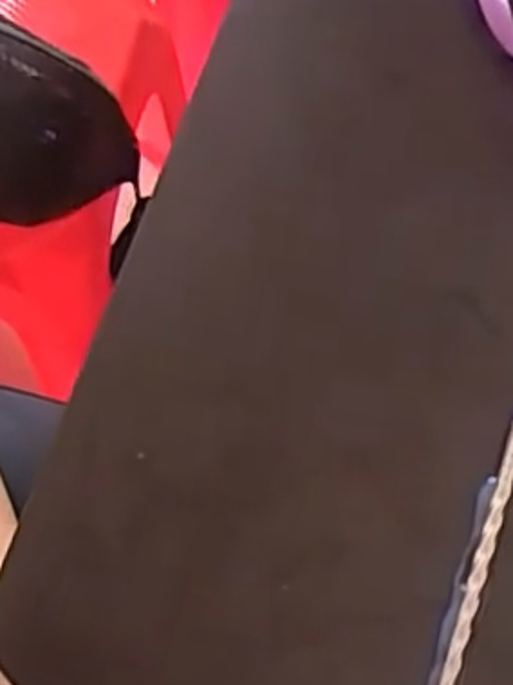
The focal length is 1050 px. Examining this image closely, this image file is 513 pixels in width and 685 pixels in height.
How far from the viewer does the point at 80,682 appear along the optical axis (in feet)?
1.108

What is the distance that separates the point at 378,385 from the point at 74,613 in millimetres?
132

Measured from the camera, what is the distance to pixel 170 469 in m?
0.361

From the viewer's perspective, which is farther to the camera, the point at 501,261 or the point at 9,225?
the point at 9,225

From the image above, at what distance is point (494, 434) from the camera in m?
0.372

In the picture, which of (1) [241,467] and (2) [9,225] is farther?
(2) [9,225]

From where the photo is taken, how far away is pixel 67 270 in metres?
0.726

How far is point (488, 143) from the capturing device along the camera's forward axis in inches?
16.28

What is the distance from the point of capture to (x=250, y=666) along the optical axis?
1.116 feet

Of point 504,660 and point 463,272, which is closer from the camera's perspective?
point 504,660

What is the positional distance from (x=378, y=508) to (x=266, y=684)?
7.1cm

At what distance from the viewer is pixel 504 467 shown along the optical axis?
1.205 ft

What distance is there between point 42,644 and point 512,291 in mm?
210

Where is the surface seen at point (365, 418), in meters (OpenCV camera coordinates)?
(0.039, 0.027, 0.372)

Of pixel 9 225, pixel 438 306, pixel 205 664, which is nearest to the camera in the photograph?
pixel 205 664

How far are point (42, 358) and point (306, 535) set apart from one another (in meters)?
0.419

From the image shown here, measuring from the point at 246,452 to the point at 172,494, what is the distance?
0.099 feet

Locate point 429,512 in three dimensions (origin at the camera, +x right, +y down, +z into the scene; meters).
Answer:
(0.059, 0.059, 0.361)

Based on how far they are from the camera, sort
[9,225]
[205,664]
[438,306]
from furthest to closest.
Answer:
[9,225]
[438,306]
[205,664]

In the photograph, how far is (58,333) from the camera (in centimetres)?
73.6

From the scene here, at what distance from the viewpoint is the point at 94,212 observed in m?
0.720

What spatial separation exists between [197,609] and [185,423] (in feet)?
0.213

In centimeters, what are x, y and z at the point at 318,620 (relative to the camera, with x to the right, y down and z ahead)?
(2.1, 9.3, 34.6)
